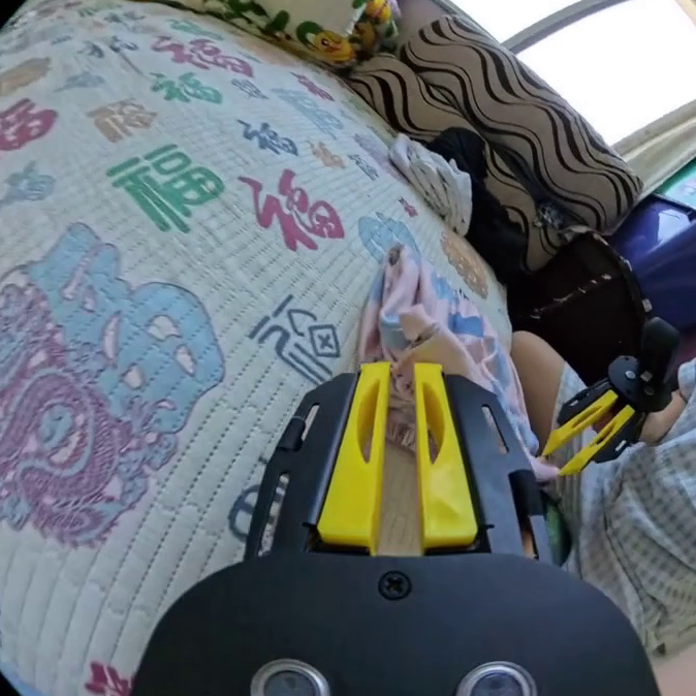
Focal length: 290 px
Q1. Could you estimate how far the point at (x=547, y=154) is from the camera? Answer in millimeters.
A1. 645

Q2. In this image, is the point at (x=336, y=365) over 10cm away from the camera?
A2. Yes.

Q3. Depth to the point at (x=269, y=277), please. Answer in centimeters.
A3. 22.0

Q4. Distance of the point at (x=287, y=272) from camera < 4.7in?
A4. No.

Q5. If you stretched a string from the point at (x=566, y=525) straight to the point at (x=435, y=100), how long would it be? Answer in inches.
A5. 45.4

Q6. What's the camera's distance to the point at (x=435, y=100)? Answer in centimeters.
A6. 69.3

